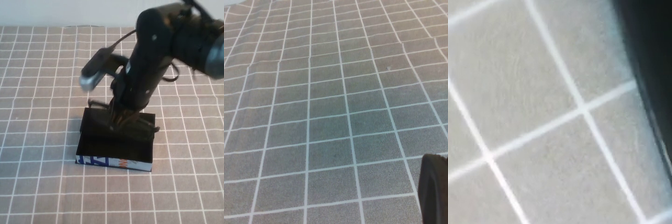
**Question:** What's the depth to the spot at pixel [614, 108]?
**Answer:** About 0.237 m.

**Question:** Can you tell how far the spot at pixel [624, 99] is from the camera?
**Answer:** About 0.236 m.

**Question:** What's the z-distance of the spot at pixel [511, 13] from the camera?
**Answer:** That's 0.234 m.

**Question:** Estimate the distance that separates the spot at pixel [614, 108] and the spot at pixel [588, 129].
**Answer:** approx 0.012 m

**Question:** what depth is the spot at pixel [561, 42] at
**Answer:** 0.234 m from the camera.

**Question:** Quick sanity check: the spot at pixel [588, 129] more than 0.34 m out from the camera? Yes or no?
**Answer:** no

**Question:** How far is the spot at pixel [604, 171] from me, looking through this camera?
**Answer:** Roughly 0.242 m.

